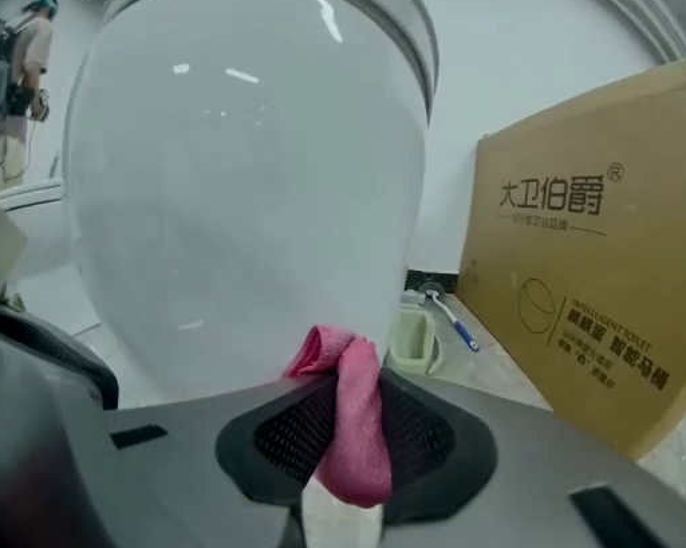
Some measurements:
does the pink cloth near <355, 421> sit closer to the lens than point <474, 146> does
yes
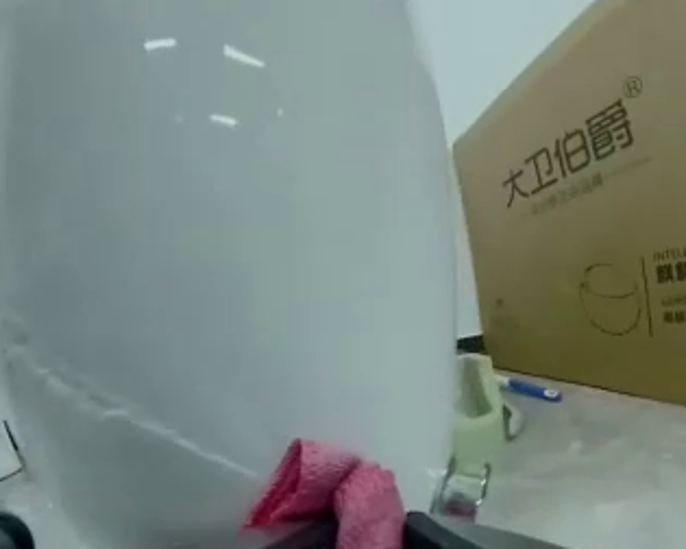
does point <329, 543> sit closer to the lens than the small pale green bottle near <480, 421> does
yes
